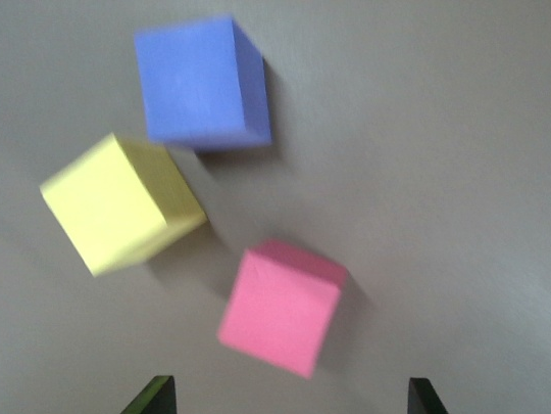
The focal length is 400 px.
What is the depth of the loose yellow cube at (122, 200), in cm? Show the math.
Physical size ≈ 8.3 cm
Endpoints: (68, 236), (176, 166)
Size in pixels = √((176 - 68)² + (236 - 166)²) = 129 px
Distance = focal length × physical size / size in pixels = 400 × 8.3 / 129 = 25.7 cm
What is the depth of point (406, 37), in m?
0.259
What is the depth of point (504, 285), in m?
0.275
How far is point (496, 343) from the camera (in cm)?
28.1
